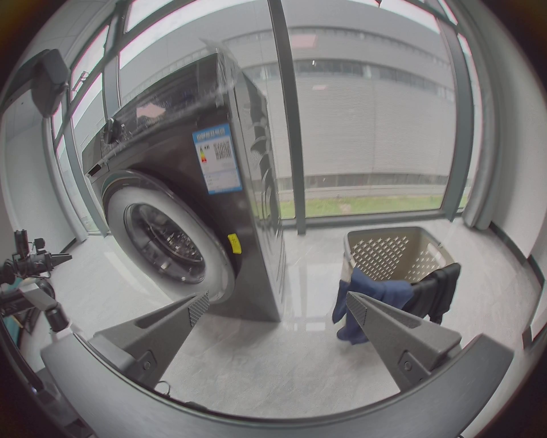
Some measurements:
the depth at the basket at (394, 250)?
Roughly 20.2 in from the viewpoint.
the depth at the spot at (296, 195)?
Roughly 35.9 in from the viewpoint.
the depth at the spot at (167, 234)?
Roughly 18.5 in from the viewpoint.
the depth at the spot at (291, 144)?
Roughly 29.7 in from the viewpoint.
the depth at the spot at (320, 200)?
Roughly 43.0 in from the viewpoint.
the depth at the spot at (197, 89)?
Roughly 6.2 in from the viewpoint.
